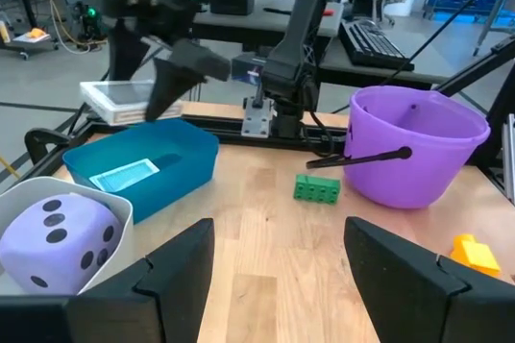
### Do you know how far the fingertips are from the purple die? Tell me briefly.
24.2 cm away.

